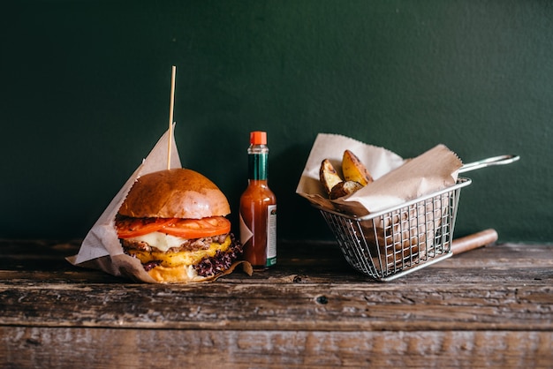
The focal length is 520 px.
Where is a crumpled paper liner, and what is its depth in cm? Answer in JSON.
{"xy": [107, 235], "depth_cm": 46.9}
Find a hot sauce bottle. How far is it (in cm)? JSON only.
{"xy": [259, 207], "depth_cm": 52.0}
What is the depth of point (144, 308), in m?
0.43
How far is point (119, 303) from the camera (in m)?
0.43
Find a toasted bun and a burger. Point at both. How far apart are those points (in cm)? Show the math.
Toasted bun: pixel (175, 196), depth ≈ 48.2 cm
Burger: pixel (178, 227), depth ≈ 47.8 cm
Offset in the image plane ≈ 2.8 cm
Depth offset = 48.2 − 47.8 = 0.4 cm
Distance = √(offset in the image plane² + depth offset²) = √(2.8² + 0.4²) = 2.8 cm
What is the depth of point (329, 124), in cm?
61.0
